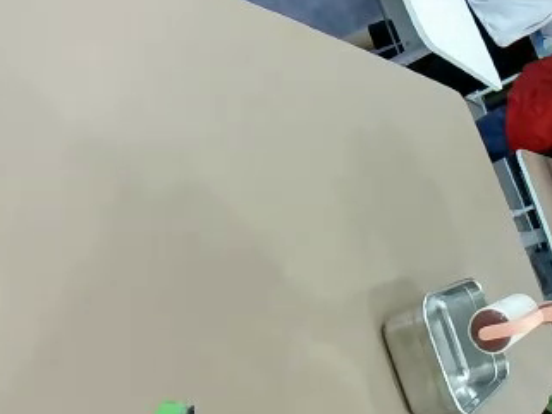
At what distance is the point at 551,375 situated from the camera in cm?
98.1

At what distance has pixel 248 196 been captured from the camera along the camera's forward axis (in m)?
0.513

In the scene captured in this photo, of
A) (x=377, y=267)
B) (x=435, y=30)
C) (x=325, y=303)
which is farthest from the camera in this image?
(x=435, y=30)

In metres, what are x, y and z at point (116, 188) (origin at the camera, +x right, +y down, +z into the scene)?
(-0.105, -0.013, 0.403)

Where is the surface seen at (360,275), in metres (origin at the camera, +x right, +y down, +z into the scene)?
(0.082, 0.067, 0.605)

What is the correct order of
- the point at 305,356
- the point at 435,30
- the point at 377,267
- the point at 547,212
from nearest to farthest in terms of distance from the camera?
the point at 305,356, the point at 377,267, the point at 435,30, the point at 547,212

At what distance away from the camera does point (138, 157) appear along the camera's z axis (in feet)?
1.413

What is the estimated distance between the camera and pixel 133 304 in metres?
0.377

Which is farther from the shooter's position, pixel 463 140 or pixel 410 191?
pixel 463 140

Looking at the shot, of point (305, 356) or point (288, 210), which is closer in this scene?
point (305, 356)

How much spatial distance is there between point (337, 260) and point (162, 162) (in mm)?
210

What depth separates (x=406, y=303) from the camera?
656mm

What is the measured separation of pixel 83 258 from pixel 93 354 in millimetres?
58

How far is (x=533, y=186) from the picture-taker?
78.74 inches

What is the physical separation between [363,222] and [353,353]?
0.526ft

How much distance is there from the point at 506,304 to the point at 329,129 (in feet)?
0.869

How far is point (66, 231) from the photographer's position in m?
0.359

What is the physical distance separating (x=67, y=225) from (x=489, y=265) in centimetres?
72.4

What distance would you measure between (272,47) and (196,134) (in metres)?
0.195

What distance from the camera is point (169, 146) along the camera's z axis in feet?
1.511

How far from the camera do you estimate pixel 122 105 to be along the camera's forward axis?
436 millimetres

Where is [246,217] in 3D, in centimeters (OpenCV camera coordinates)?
(-2.4, 0.8, 49.9)
